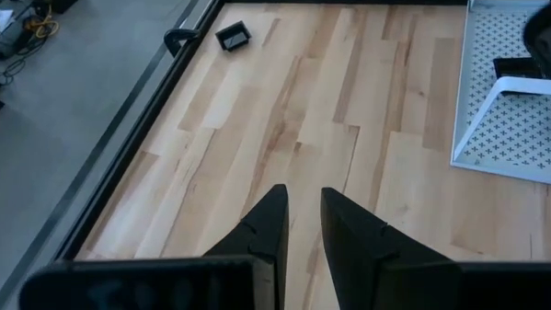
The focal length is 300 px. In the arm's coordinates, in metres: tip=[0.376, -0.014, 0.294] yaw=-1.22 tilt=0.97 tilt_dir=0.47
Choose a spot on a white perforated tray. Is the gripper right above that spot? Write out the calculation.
White perforated tray: at (519, 144)
Going straight down, the gripper lands at: (330, 303)
Gap right in the picture ≈ 0.258 m
Gap up in the picture ≈ 0.173 m
Picture right, in the arm's axes = (cos(yaw), sin(yaw)) = (cos(-1.22), sin(-1.22)) = (0.344, -0.939)
Picture up, in the arm's axes = (-sin(yaw), cos(yaw)) = (0.939, 0.344)
Move = gap right · picture right + gap up · picture up = 0.258 · (0.344, -0.939) + 0.173 · (0.939, 0.344) = (0.251, -0.183) m
Goal = tip + move = (0.376, -0.014) + (0.251, -0.183) = (0.627, -0.197) m
Distance to move = √(0.251² + (-0.183)²) = 0.311 m
Lined up (within 0.02 m)? 0.311 ≥ 0.02, so no
